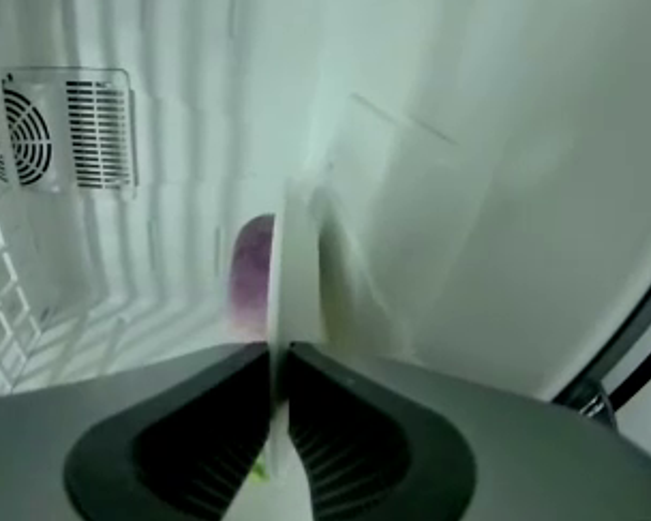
| distance from camera to the surface at 22,82 (inches) | 5.9 |
| real distance the surface at 135,386 to the surface at 215,43 (inches) | 8.1 |
| which nearer the surface at 557,277 vs the surface at 215,43 | surface at 557,277 |
| the surface at 135,386 z-depth (inches) | 2.9 |
| line length the surface at 50,288 to the surface at 369,241 (inches) | 12.3 |
| the surface at 369,241-to-surface at 277,80 depth gap (inches) | 2.0 |
| camera range to the surface at 50,288 (inches) | 10.2 |
